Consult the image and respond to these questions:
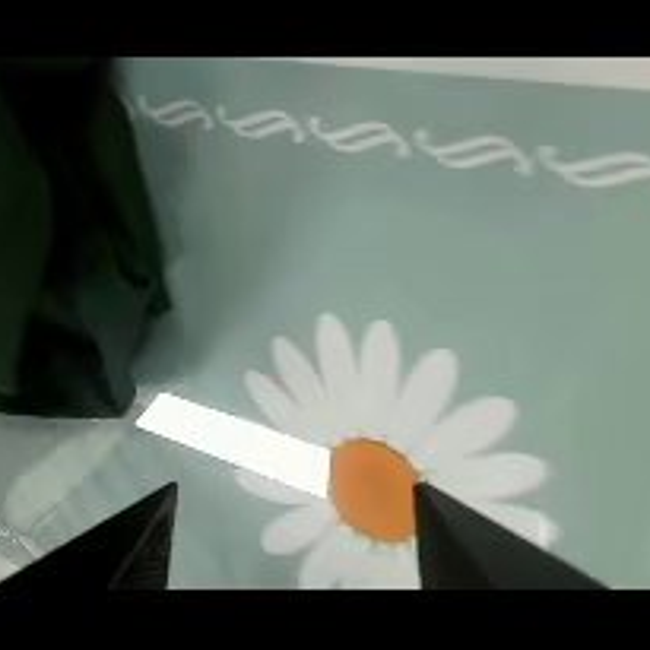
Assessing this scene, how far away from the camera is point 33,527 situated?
1.274 feet

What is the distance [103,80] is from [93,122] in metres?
0.02

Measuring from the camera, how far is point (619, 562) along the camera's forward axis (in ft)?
0.70

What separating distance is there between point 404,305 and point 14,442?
247mm

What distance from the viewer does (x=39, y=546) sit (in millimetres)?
390

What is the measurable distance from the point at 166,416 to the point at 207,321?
2.13 inches

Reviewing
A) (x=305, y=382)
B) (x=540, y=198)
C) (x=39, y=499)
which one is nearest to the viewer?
(x=540, y=198)

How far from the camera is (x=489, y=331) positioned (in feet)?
0.71

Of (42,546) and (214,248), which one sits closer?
(214,248)

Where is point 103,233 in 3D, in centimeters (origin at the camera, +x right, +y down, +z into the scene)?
(-8.1, -3.4, 26.4)

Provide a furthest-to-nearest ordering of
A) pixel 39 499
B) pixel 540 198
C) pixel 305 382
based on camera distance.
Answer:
pixel 39 499, pixel 305 382, pixel 540 198

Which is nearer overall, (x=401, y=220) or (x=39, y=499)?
(x=401, y=220)

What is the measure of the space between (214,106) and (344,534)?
160 mm

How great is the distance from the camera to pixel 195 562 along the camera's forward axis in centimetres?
32.1

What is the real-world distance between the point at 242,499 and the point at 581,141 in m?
0.18

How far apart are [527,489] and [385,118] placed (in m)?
0.12

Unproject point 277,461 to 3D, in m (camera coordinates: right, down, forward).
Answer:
(-0.018, 0.052, 0.277)

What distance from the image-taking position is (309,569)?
284 millimetres

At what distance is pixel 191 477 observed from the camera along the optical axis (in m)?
0.31

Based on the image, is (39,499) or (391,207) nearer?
(391,207)

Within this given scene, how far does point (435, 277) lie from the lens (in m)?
0.22

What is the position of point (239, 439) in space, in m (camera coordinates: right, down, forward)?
(-0.034, 0.045, 0.284)

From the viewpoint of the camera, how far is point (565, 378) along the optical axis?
0.21m
